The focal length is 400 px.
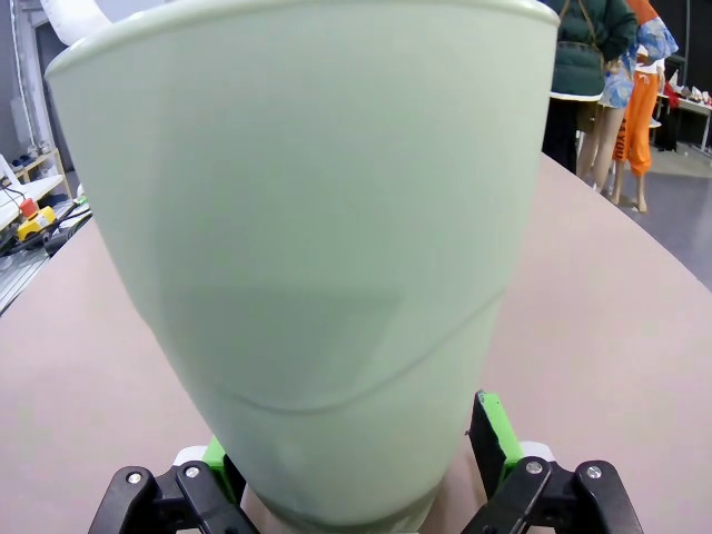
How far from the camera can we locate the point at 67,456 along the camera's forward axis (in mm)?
156

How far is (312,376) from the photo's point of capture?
6.5 cm

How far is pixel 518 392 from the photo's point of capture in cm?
18.6

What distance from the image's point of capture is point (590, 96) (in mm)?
1459

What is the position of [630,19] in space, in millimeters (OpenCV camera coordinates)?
(1230, -1177, 1232)

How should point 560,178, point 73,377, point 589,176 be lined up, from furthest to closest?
point 589,176 > point 560,178 > point 73,377

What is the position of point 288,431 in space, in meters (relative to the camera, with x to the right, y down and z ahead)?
(-0.013, 0.029, 0.074)

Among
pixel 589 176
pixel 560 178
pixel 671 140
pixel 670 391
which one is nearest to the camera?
pixel 670 391

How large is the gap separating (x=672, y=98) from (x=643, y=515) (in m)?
4.956

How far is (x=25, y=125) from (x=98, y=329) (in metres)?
3.995

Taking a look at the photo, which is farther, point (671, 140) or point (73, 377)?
point (671, 140)

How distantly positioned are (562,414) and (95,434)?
0.238 meters

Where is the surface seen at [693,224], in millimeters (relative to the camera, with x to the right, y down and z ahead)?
(2377, -399, 2120)

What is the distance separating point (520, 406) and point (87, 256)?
386 millimetres

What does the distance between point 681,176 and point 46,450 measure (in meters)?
4.437

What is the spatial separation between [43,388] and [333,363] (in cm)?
24.1

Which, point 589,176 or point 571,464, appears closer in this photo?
point 571,464

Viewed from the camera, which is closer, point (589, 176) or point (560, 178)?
point (560, 178)

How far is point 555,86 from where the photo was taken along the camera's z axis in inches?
57.54

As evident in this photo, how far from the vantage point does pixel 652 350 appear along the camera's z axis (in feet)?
0.641

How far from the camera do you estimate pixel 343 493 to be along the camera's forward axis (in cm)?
8.9

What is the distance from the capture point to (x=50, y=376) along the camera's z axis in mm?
203

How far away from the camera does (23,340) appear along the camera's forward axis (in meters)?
0.232
